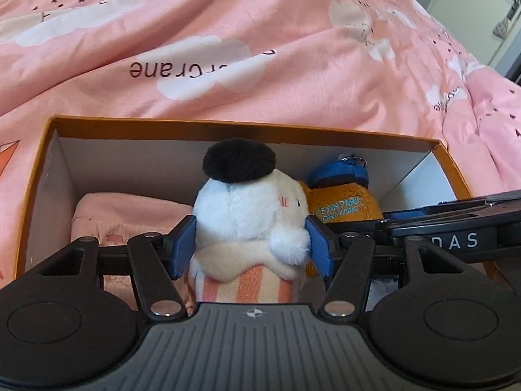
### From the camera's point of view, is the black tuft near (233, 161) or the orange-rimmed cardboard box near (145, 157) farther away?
the orange-rimmed cardboard box

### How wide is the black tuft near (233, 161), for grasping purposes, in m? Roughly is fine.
around 0.02 m

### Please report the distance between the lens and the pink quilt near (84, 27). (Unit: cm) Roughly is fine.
around 28 cm

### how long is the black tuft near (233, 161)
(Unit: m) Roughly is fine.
around 0.03 m

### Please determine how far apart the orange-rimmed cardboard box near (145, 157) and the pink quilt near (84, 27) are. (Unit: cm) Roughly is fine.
around 22 cm

